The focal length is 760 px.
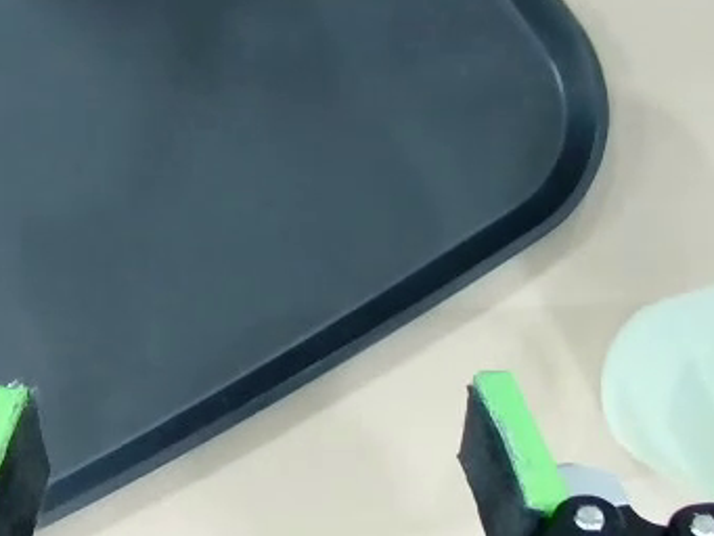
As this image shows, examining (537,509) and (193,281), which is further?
(193,281)

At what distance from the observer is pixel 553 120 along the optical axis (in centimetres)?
28.7

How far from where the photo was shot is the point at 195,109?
0.286m

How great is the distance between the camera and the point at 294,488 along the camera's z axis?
28.0 centimetres

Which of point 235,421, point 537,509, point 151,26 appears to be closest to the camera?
point 537,509

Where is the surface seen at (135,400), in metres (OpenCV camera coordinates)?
(-0.083, 0.052, 0.279)

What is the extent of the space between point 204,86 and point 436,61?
92 millimetres

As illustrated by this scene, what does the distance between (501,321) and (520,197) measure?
4.7 centimetres

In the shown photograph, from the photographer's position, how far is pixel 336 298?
0.282 metres

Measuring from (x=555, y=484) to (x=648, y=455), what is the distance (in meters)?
0.171

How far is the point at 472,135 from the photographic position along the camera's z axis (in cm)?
28.6

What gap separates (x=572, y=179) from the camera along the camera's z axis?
0.907 ft

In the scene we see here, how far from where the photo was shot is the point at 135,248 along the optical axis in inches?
11.10

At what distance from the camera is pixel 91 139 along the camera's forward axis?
284 millimetres

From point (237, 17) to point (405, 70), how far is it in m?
0.070

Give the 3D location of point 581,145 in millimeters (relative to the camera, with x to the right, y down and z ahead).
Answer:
(87, -45, 280)

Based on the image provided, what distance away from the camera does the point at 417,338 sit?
285 millimetres

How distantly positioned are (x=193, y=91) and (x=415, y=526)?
0.190 metres

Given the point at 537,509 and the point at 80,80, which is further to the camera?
the point at 80,80

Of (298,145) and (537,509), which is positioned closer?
(537,509)

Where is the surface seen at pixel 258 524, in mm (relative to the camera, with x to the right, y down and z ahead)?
(-35, 99, 279)

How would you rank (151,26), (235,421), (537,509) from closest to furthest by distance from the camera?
(537,509) < (235,421) < (151,26)

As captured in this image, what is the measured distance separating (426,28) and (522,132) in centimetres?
5.6
